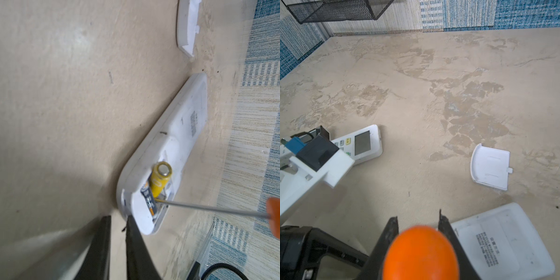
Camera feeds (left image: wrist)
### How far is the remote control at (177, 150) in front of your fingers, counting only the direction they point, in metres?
0.042

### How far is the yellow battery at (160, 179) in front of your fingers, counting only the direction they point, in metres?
0.014

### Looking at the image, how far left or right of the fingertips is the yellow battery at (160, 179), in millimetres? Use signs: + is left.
-27

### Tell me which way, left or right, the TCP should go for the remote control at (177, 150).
right

